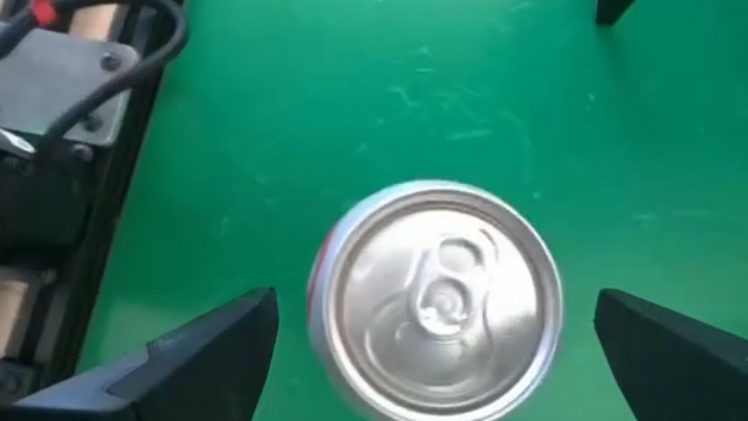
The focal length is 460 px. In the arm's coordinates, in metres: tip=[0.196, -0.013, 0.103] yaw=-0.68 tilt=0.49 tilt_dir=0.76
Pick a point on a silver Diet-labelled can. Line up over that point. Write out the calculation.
Silver Diet-labelled can: pixel (435, 285)
Where the gripper would land: (439, 307)
Offset right in the image ≈ 0.000 m
Offset up in the image ≈ 0.005 m
Image right, in the arm's axes = (cos(yaw), sin(yaw)) = (cos(-0.68), sin(-0.68)) = (0.778, -0.629)
Image up, in the arm's axes = (-sin(yaw), cos(yaw)) = (0.629, 0.778)
Move = offset right × image right + offset up × image up = 0.000 × (0.778, -0.629) + 0.005 × (0.629, 0.778) = (0.003, 0.004) m
Target = tip + move = (0.196, -0.013) + (0.003, 0.004) = (0.199, -0.009) m
Length of the move = √(0.003² + 0.004²) = 0.005 m
Lined up before the move (within 0.02 m)? 0.005 < 0.02, so yes
